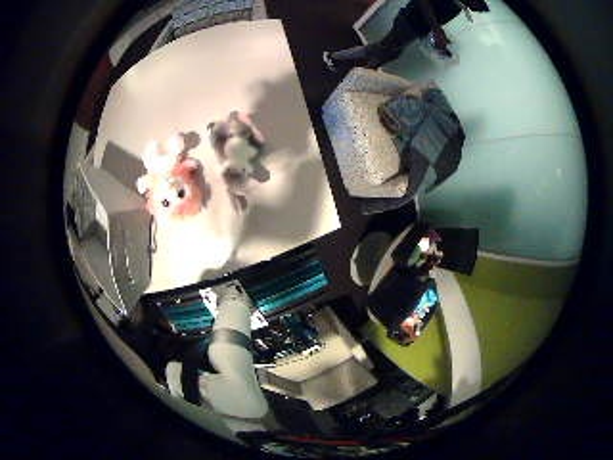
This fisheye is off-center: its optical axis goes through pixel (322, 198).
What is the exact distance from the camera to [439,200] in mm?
1568

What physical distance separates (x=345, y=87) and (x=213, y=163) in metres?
0.902

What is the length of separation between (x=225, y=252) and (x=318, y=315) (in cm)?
119.7

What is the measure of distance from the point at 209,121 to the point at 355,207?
1312 millimetres

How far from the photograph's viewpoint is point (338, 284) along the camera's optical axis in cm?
131.4

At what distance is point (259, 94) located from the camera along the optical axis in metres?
0.302

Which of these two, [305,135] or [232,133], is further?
[305,135]

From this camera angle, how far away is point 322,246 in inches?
48.90

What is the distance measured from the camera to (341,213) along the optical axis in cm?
133.0

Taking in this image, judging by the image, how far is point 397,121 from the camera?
840mm

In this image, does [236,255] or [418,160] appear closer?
[236,255]

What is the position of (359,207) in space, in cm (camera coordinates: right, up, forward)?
(34.5, -12.9, 141.8)

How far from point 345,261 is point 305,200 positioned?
121.6cm

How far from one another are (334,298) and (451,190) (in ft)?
6.013

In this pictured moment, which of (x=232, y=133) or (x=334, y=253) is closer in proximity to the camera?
(x=232, y=133)

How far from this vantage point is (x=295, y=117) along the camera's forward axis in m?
0.344

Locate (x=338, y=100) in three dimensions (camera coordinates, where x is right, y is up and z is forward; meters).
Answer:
(0.090, 0.648, 0.873)

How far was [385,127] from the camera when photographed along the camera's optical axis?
92.9 centimetres

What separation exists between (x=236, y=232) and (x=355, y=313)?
187.6 centimetres

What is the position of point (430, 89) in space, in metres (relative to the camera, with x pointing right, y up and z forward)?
(0.794, 0.800, 0.752)

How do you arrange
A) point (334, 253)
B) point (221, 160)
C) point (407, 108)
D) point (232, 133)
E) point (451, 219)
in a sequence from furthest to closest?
point (451, 219) → point (334, 253) → point (407, 108) → point (221, 160) → point (232, 133)

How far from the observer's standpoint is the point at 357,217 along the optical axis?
1.408 m

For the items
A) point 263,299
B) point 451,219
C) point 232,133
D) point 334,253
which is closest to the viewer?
point 232,133
